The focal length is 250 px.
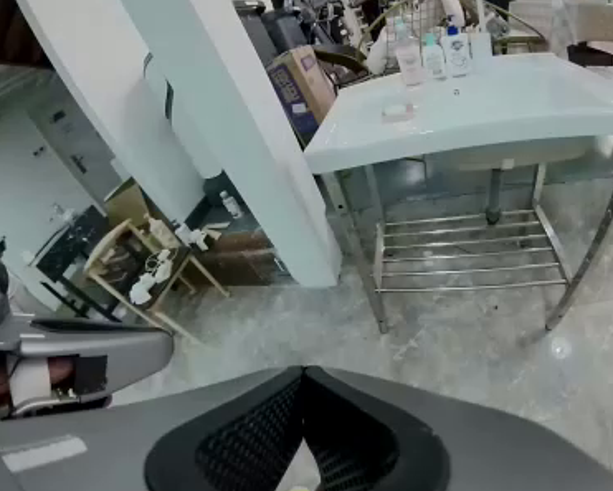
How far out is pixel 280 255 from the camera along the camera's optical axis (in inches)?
47.15

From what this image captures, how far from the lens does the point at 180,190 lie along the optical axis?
5.102ft

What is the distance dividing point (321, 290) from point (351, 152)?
36.50 inches

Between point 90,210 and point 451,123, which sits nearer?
point 451,123

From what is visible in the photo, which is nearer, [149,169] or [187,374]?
[187,374]

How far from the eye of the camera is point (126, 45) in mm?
1098

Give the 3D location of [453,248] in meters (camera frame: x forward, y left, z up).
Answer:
(1.117, -0.714, -0.015)

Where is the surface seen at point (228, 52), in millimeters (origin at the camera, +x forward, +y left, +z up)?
(623, 230, 579)

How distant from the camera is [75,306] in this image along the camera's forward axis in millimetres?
1813

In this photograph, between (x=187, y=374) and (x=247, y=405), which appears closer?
(x=247, y=405)

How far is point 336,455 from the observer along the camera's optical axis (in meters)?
0.080

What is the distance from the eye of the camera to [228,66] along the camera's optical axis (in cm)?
62.1

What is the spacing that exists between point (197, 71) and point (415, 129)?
0.653 meters

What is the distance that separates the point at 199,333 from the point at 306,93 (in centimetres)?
144.0

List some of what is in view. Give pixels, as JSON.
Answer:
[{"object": "white table", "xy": [501, 104]}]

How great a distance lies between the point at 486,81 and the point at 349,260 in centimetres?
101.0

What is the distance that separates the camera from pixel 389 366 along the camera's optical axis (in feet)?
2.925

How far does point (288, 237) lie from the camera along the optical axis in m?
1.085
